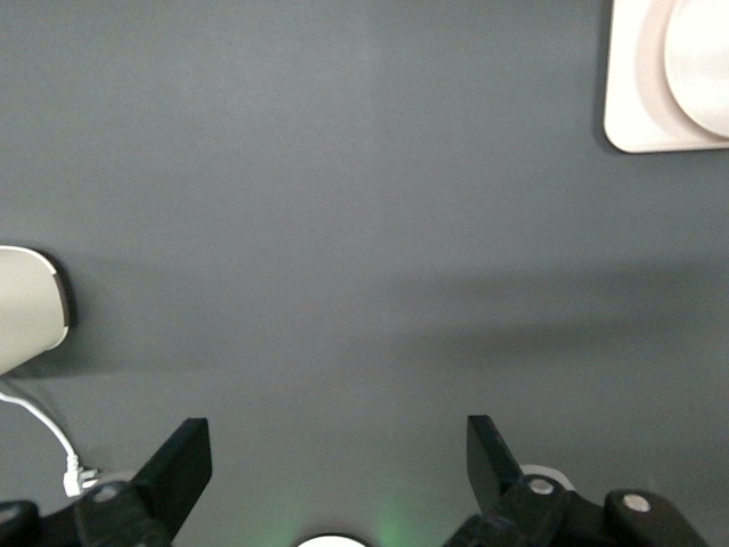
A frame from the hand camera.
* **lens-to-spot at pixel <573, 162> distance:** 504 mm.
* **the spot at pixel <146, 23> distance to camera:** 480 mm.
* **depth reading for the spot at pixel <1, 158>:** 523 mm.
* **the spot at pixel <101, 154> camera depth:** 518 mm.
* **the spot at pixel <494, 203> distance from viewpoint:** 519 mm.
